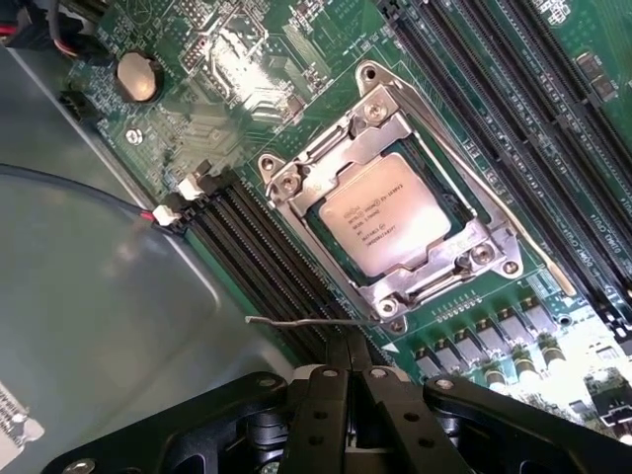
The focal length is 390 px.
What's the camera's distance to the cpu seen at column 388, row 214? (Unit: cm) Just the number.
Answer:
15.6
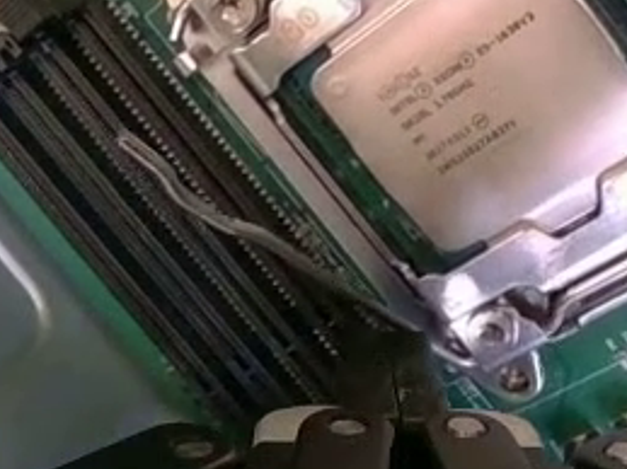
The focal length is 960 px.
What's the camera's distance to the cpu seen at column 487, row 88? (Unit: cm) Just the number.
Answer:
14.4
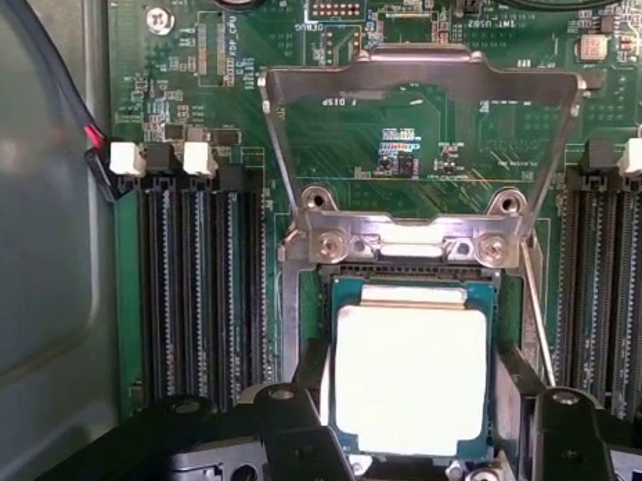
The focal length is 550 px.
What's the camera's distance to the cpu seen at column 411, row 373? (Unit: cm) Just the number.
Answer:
14.9
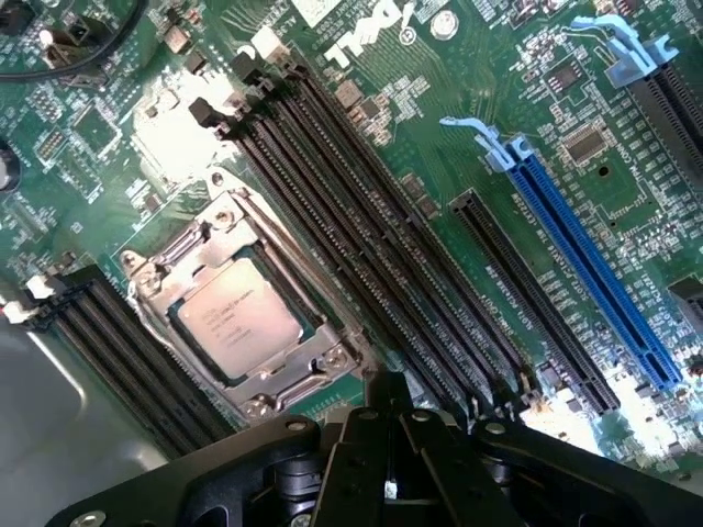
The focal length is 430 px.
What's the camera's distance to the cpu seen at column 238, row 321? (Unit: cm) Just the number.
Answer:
17.0
